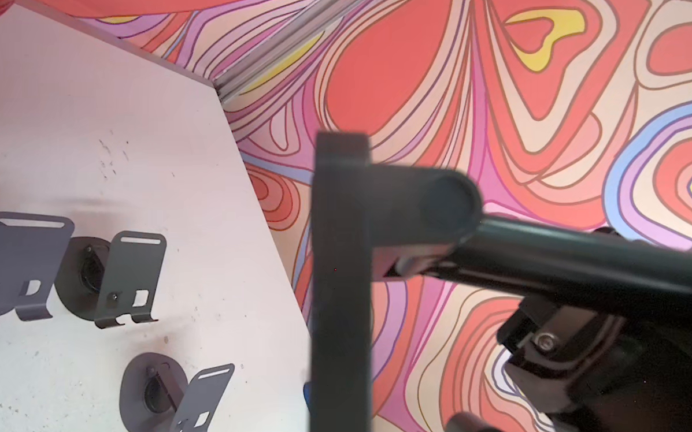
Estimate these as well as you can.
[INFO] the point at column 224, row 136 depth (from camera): 707 millimetres
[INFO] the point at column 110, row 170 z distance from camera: 444 millimetres
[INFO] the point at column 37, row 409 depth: 277 millimetres
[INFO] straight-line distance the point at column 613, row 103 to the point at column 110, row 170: 686 millimetres
